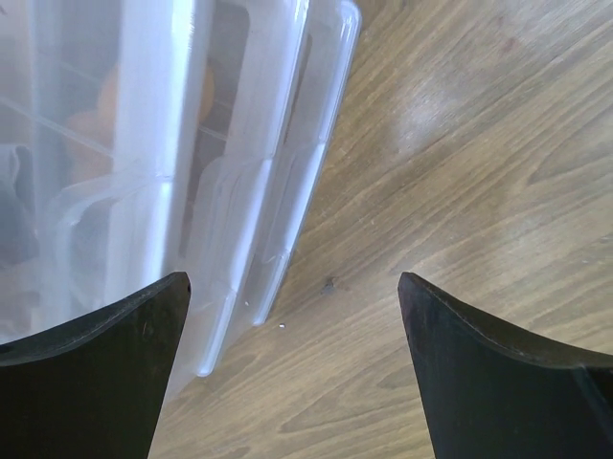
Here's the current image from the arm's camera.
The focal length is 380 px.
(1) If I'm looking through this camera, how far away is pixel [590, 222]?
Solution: Approximately 19.4 cm.
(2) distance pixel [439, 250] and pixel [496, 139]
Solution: Roughly 7.2 cm in a straight line.
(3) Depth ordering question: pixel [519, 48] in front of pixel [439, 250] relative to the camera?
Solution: yes
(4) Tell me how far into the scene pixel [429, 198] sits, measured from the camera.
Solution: It's about 22.5 cm away.
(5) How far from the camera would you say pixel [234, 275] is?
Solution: About 20.8 cm.
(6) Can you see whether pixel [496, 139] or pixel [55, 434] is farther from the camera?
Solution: I think pixel [496, 139].
